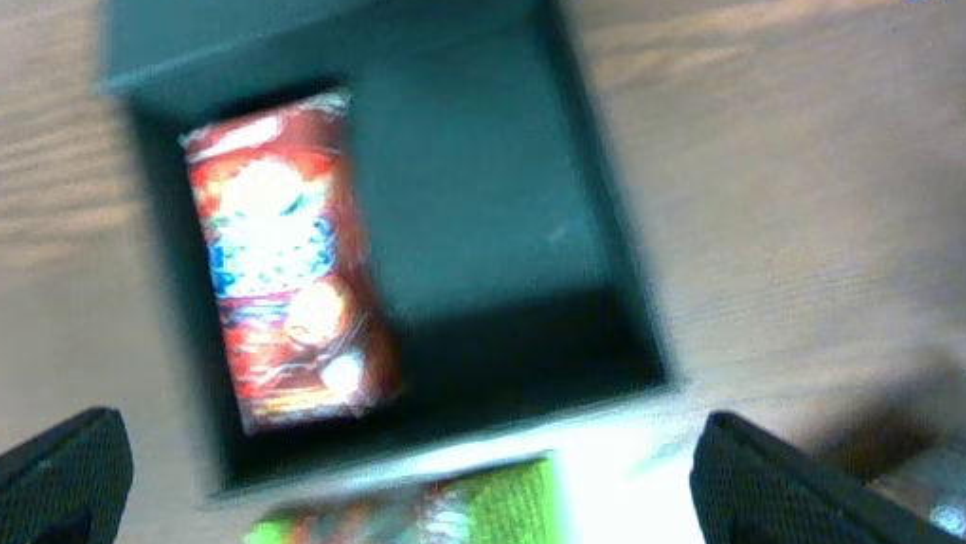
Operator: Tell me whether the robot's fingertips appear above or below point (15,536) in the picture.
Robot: Above
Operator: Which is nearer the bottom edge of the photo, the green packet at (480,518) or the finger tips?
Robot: The green packet at (480,518)
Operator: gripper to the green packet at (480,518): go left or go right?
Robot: Right
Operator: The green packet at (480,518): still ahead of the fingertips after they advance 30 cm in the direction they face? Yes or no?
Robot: No
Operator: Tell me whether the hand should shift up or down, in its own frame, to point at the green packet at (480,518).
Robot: Down
